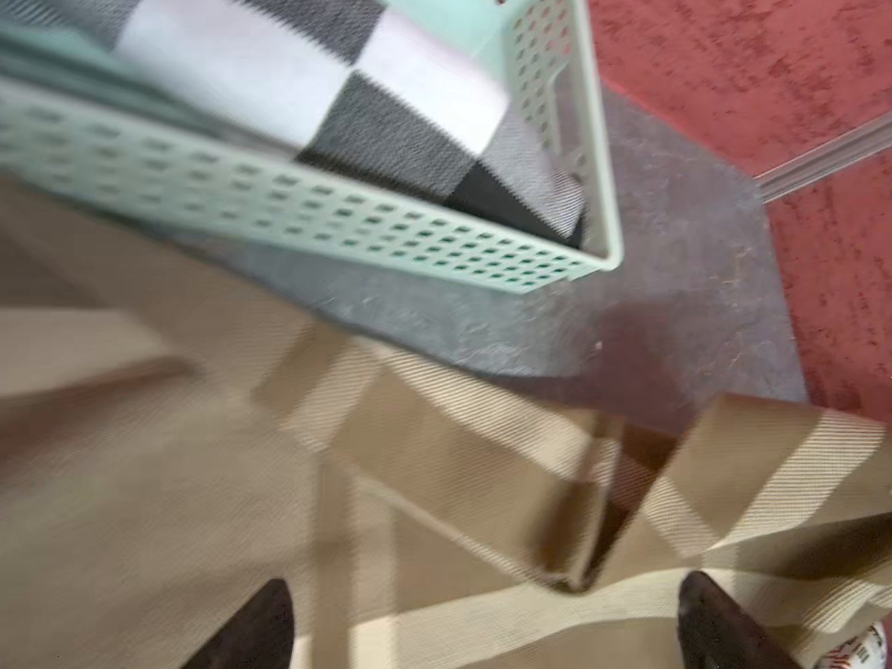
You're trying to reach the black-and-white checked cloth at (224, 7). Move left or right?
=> left
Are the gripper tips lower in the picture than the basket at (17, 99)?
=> yes
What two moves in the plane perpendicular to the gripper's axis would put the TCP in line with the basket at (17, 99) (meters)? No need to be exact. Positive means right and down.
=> (-0.15, -0.08)
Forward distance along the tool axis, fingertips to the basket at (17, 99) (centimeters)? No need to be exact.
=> 10
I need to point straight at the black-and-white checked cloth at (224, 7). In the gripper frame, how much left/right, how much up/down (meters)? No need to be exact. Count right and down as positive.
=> (-0.11, -0.12)
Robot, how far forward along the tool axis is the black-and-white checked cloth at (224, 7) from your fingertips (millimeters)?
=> 172
